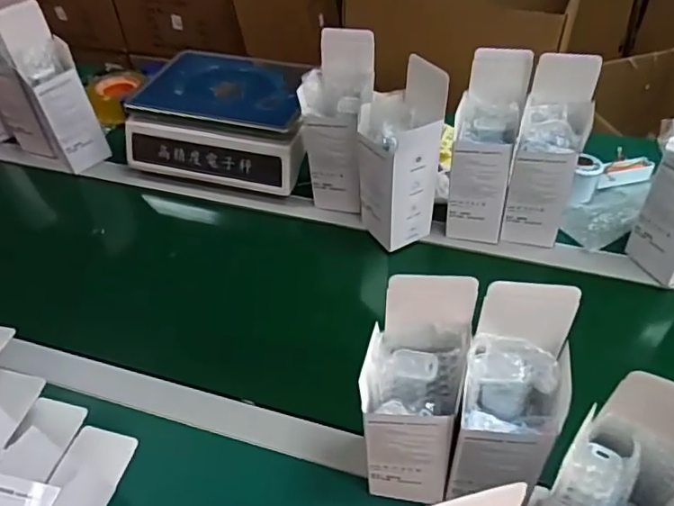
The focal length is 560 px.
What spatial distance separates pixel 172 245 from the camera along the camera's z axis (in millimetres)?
1167

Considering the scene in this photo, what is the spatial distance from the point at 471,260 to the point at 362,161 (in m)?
0.23

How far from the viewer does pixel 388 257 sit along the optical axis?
81.0 centimetres

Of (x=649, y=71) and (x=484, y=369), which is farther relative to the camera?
(x=649, y=71)

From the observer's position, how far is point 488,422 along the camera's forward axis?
0.45 metres

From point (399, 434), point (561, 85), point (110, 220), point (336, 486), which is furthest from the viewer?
point (110, 220)

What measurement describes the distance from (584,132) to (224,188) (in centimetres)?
52.0

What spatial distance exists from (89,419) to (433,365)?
1.305 feet

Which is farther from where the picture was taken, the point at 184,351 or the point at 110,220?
the point at 184,351

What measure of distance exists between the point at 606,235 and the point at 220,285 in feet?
2.57

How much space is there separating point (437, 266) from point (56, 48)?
0.66 metres

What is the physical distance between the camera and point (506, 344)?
0.45m

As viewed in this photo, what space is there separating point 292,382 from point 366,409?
0.84m

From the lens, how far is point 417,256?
2.725 ft

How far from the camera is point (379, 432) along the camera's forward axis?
1.523ft

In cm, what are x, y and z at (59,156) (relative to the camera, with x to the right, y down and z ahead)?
(-45.5, -15.9, 92.5)

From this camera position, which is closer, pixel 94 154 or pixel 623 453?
pixel 623 453

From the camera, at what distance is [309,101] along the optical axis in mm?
725

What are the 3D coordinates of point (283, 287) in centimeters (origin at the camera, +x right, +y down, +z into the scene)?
(-11.9, 7.8, 126.5)

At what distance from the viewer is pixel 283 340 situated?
1269mm

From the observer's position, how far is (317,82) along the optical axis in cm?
72.5

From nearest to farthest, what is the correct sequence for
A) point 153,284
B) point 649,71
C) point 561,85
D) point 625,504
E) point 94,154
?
point 625,504, point 561,85, point 94,154, point 153,284, point 649,71

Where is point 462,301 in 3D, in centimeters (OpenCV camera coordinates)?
(9.8, 3.8, 44.1)
